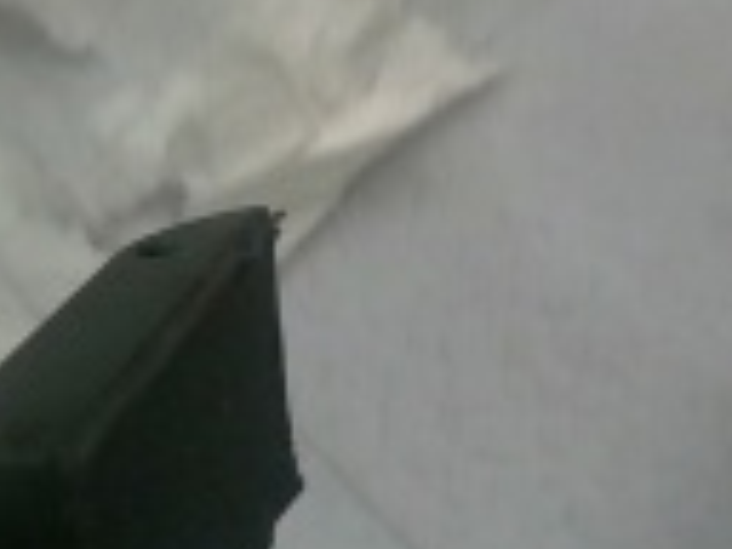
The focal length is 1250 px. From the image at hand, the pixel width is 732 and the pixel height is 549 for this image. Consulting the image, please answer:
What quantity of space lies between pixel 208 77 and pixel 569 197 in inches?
2.10

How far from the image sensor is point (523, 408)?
14.8 centimetres

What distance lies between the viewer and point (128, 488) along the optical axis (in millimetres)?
76

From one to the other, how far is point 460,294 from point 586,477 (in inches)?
1.11

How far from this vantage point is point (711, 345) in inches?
5.74

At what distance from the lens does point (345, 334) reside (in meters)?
0.157

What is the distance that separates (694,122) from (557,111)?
0.018 meters

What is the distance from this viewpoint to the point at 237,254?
9.5 cm

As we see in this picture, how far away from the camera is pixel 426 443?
0.149 m

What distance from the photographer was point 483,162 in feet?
0.537

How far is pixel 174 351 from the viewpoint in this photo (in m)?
0.082

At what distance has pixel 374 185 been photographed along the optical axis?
165mm

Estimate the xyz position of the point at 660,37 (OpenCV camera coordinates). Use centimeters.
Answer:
(4.1, -3.3, 16.6)

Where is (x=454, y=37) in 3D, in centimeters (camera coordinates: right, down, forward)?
(1.3, -3.3, 17.3)

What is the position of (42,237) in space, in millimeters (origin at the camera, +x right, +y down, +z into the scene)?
(-41, -5, 172)

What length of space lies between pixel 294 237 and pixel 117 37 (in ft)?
0.146
